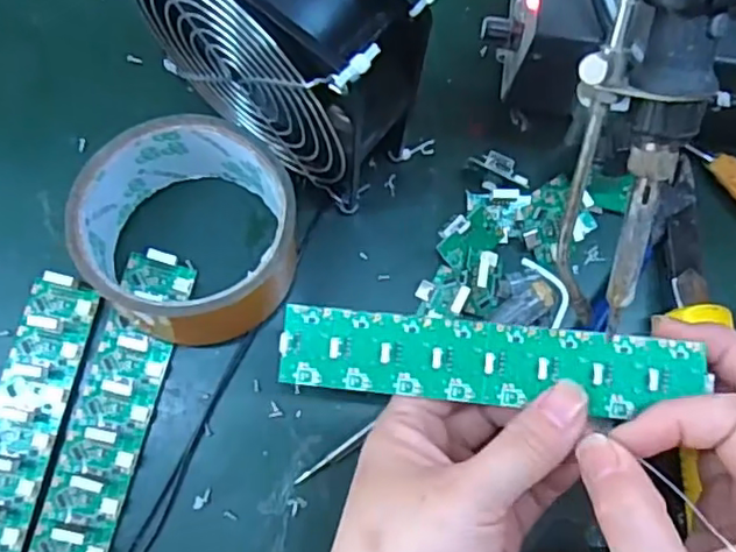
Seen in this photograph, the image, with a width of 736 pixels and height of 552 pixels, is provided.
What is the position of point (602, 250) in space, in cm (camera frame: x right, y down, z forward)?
(11.2, -1.2, 33.5)

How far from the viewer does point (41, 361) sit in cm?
31.2

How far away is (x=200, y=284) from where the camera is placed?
327 mm

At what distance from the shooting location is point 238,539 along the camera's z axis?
0.304 m

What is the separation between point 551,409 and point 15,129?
10.86 inches

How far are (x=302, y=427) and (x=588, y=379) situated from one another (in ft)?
0.415

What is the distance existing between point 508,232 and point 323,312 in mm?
109

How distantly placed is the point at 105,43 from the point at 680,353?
11.78 inches

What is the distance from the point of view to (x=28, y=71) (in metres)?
0.348

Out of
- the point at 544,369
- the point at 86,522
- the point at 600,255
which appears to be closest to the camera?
the point at 544,369

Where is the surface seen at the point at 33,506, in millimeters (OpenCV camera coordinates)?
(-141, 97, 300)

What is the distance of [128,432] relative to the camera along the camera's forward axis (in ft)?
1.013

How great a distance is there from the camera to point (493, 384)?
26.5 centimetres

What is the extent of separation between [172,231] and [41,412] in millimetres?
99

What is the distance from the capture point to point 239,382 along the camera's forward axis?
318 millimetres

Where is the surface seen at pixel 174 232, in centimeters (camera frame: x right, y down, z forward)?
(-9.2, -2.1, 33.7)

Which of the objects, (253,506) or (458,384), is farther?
(253,506)

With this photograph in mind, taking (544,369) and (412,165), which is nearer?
(544,369)

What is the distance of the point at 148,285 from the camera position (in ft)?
1.054

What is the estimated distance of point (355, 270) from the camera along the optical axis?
33.3cm

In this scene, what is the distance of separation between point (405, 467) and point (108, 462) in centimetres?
13.9

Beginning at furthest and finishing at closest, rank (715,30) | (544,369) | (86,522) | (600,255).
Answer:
1. (600,255)
2. (86,522)
3. (544,369)
4. (715,30)

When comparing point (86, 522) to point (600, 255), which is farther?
point (600, 255)
